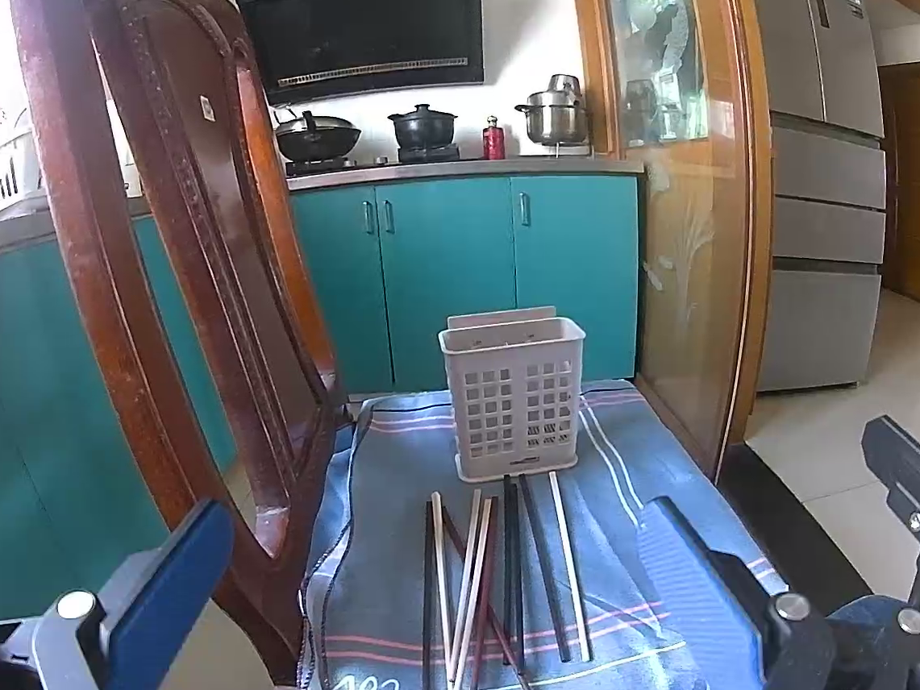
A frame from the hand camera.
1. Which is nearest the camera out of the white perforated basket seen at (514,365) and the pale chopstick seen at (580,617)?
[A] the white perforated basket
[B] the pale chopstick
B
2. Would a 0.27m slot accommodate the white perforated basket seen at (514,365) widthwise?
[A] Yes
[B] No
A
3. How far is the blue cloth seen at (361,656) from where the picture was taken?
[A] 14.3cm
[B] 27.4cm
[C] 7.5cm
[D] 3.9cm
B
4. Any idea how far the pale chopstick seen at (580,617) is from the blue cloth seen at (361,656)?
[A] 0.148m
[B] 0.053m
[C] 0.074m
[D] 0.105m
A
